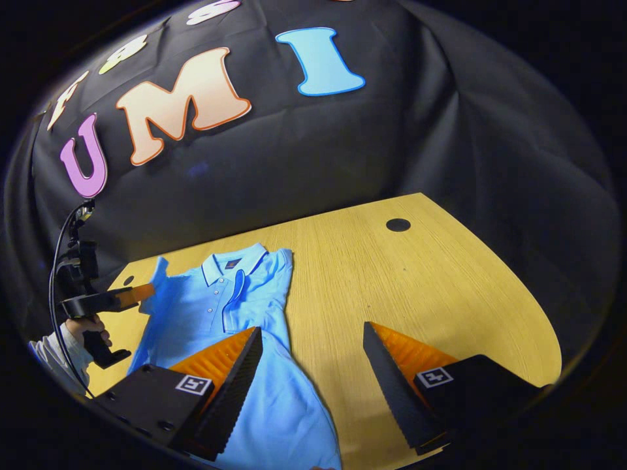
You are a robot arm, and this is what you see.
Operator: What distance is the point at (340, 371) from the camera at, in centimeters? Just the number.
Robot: 20
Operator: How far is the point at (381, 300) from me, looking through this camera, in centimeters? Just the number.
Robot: 28
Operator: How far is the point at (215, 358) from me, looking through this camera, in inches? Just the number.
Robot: 3
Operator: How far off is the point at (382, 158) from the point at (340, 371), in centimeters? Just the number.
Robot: 55
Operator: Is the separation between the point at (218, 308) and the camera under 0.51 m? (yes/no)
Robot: yes
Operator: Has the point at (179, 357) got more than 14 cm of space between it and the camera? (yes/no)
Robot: yes
